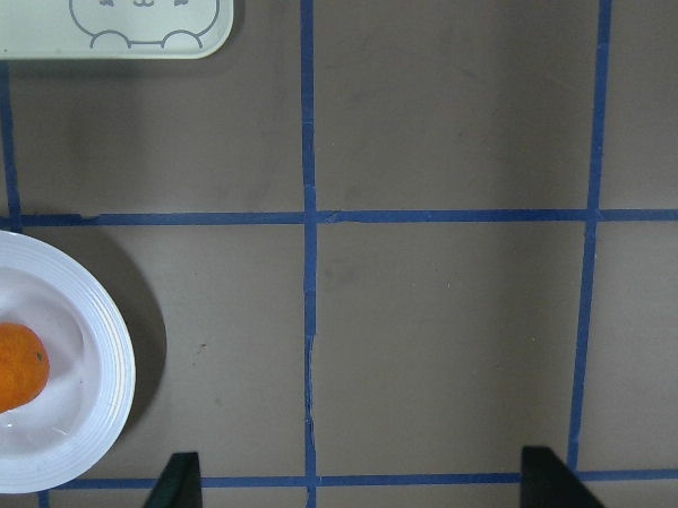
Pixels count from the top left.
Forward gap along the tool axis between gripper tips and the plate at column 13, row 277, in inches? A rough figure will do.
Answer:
11
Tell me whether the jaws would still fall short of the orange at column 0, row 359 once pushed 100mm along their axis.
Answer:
yes
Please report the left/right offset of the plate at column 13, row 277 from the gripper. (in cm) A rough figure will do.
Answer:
26 left
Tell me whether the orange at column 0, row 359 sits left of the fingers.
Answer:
yes
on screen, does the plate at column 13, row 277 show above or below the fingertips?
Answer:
above
